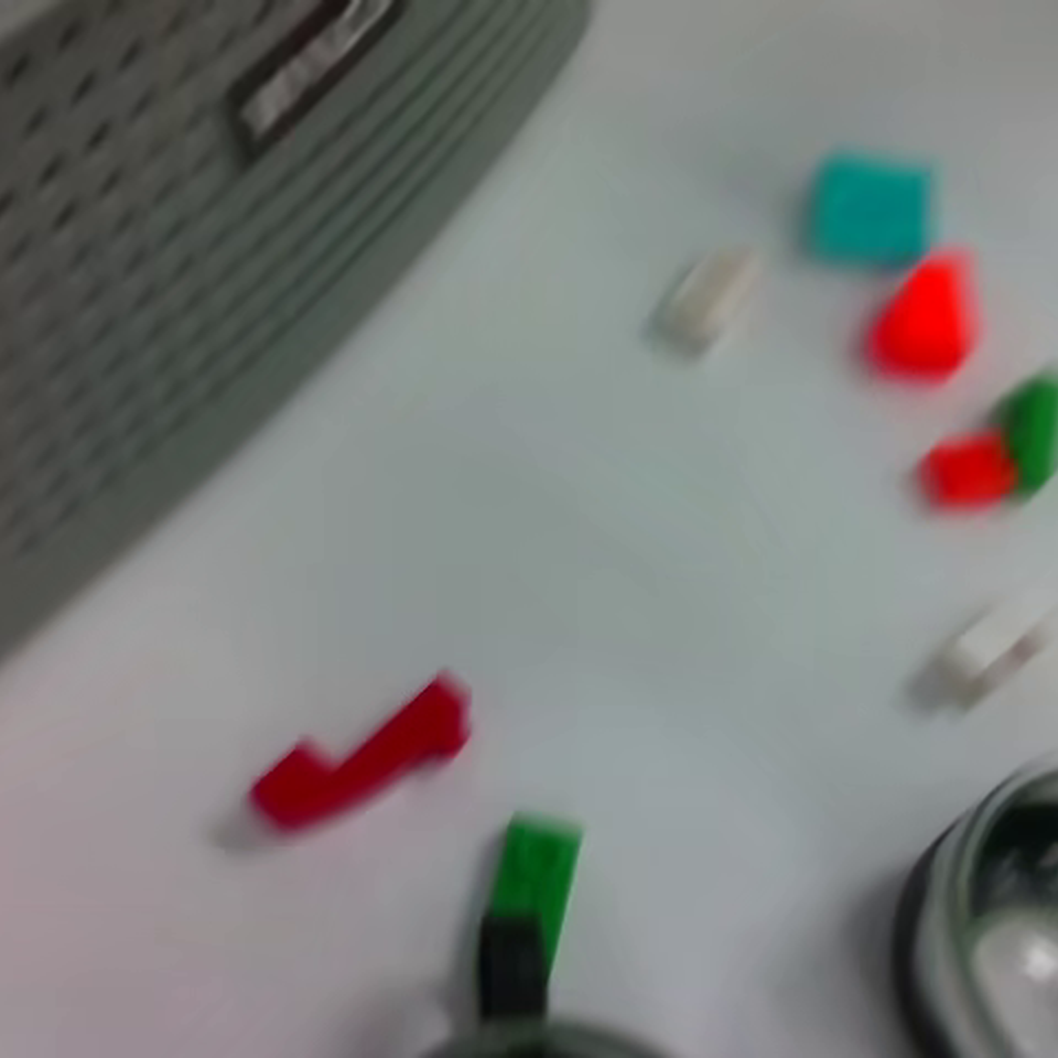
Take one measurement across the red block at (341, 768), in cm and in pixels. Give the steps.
Real size ≈ 5.0 cm
Endpoints: (253, 812), (468, 705)
Apparent size = sqrt((468 - 253)^2 + (812 - 705)^2) = 240 px
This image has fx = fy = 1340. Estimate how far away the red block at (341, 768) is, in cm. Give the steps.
Distance = focal length * real size / apparent size = 1340 * 5.0 / 240 = 27.9 cm
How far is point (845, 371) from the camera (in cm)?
37.2
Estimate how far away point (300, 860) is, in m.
0.286
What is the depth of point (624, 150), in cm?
40.7
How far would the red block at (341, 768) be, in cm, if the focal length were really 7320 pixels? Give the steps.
Distance = focal length * real size / apparent size = 7320 * 5.0 / 240 = 152.5 cm
